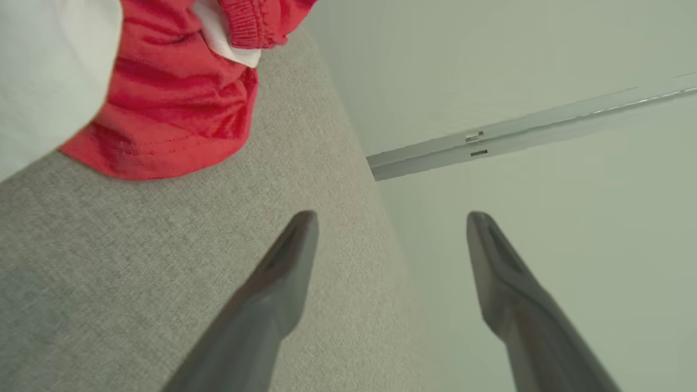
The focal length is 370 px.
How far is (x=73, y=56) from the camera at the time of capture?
4.21 inches

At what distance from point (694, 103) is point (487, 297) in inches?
32.05

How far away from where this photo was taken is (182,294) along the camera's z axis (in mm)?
176

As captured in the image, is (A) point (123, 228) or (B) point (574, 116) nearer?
(A) point (123, 228)

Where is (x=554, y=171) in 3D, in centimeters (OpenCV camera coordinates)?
(42.9, -5.2, 74.1)

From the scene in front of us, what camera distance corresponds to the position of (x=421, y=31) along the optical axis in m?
0.66

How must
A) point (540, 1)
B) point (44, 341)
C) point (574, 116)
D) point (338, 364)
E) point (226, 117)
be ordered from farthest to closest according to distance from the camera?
point (574, 116), point (540, 1), point (338, 364), point (226, 117), point (44, 341)

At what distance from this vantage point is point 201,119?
0.623ft

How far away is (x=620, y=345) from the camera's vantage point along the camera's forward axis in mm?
924

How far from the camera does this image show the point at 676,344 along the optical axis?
0.88 m

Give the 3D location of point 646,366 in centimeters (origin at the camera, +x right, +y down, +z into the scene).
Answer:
(82.7, 47.6, 93.6)

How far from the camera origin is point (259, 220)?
23.0 centimetres

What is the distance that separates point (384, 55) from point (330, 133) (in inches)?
16.22

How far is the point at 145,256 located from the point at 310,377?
0.456 feet

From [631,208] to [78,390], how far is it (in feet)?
3.02

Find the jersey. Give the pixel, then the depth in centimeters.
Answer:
[175, 101], 16.8 centimeters

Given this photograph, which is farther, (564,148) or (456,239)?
(456,239)

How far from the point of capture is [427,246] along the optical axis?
92.0cm
